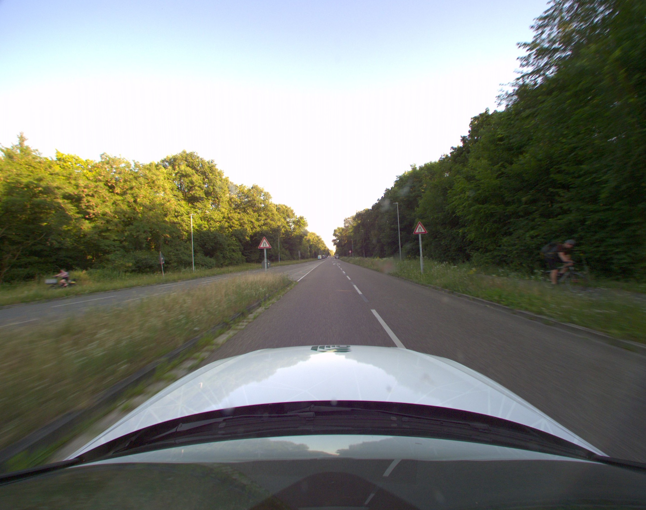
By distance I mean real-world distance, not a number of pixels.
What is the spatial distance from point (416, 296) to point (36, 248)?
37490 mm

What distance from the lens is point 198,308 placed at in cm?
533

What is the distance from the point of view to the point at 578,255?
970cm

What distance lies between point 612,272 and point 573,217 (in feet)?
8.06

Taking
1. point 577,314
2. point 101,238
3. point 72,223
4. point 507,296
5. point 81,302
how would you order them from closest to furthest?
1. point 577,314
2. point 507,296
3. point 81,302
4. point 72,223
5. point 101,238

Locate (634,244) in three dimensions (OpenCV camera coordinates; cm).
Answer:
(1037, -30, 817)

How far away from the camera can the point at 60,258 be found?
26.5 metres

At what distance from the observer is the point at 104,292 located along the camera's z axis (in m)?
17.0

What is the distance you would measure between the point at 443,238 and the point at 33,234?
41.8 meters

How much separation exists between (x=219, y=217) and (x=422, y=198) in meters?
37.0

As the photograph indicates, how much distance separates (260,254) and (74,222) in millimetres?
38601

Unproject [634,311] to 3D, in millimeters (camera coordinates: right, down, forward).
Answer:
(5533, 1027, 4351)

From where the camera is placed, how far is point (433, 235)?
22802 mm

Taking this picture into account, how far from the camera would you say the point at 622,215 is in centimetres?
828

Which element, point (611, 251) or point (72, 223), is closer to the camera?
point (611, 251)

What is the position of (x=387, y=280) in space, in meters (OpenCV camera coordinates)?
(3.70, 1.63, 15.00)

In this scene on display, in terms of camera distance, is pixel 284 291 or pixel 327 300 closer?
pixel 327 300

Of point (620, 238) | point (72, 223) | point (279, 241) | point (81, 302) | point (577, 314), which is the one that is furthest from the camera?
point (279, 241)

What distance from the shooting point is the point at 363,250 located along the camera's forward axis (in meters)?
68.8

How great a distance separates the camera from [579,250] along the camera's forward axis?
32.9 feet

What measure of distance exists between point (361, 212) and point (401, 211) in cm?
4089

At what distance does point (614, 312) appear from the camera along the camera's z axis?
14.9 feet

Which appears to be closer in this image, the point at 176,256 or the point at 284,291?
the point at 284,291
